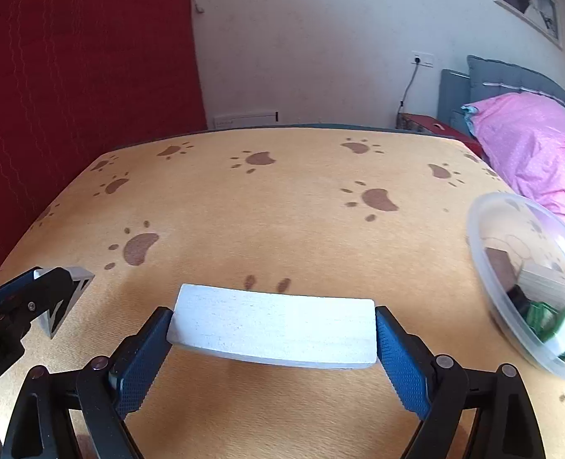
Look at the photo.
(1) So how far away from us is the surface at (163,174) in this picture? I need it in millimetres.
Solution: 330 millimetres
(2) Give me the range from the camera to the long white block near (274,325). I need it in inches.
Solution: 4.0 inches
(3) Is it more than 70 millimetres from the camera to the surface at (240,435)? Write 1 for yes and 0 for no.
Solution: 1
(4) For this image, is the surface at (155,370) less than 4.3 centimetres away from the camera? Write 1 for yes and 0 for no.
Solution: 0
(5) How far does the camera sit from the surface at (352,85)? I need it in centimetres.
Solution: 133.6 centimetres
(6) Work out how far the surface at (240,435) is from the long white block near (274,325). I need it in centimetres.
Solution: 7.3 centimetres
